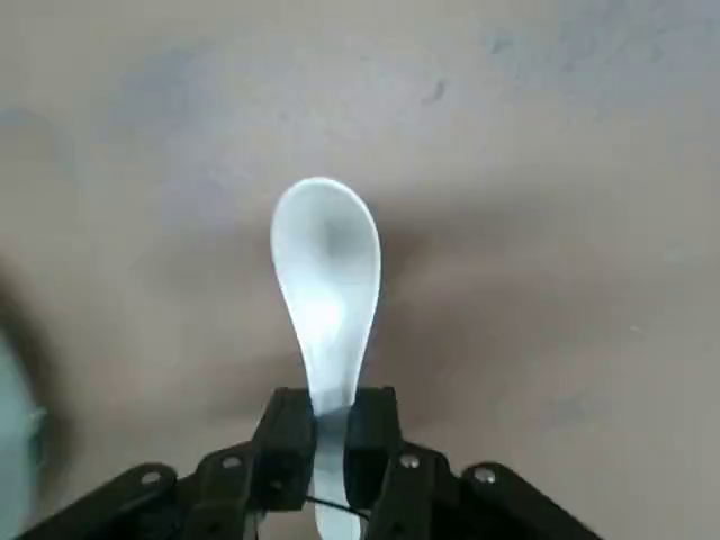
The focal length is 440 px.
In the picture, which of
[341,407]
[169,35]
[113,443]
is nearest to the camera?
[341,407]

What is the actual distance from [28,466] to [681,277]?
0.34 meters

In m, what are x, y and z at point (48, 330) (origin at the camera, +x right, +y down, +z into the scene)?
(-0.162, 0.029, 0.223)

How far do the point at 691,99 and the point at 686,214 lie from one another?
53mm

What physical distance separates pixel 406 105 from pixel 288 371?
145mm

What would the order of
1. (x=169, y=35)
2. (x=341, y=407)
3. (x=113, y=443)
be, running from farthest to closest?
(x=113, y=443) > (x=169, y=35) > (x=341, y=407)

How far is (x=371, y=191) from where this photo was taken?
0.685 ft

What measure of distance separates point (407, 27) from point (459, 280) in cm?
12.0

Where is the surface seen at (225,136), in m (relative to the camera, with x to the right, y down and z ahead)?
(-0.065, -0.065, 0.203)

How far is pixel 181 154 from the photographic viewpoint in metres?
0.20

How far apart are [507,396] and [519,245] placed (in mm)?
81

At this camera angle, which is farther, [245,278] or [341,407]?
[245,278]

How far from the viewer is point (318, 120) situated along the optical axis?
20.2 centimetres

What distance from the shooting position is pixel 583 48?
19.6 cm

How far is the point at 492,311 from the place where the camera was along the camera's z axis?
0.22 meters

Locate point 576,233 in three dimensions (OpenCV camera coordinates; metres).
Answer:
(0.105, -0.020, 0.214)

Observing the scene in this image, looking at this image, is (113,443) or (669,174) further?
(113,443)

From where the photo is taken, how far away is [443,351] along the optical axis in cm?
22.6

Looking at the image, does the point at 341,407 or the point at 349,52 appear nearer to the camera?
the point at 341,407

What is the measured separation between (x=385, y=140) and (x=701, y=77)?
148mm

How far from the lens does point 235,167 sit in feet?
0.68

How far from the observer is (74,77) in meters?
0.20

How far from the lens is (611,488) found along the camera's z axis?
0.24 metres
